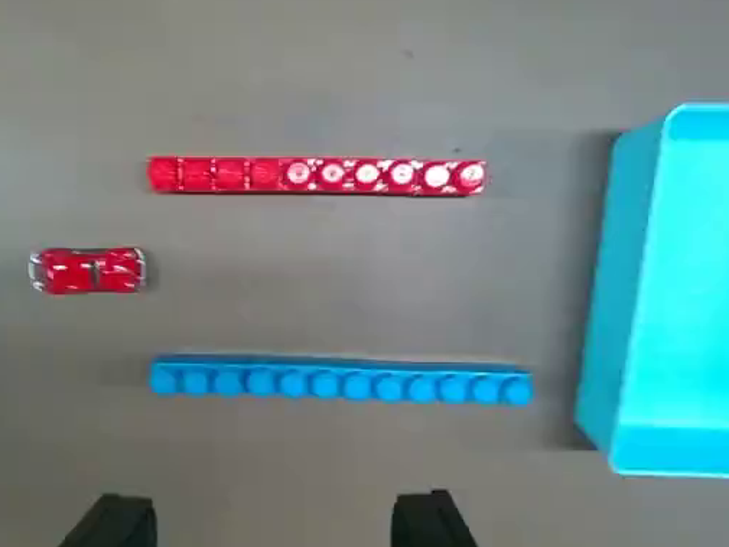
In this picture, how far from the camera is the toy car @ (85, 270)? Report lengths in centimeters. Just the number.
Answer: 54.4
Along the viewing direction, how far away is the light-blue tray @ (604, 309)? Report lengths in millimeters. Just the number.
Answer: 540
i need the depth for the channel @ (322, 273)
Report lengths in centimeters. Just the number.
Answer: 57.1
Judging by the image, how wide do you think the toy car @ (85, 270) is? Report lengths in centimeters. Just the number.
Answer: 4.3
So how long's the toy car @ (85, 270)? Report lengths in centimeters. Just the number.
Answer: 12.2
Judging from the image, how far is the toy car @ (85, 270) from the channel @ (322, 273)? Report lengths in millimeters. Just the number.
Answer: 233
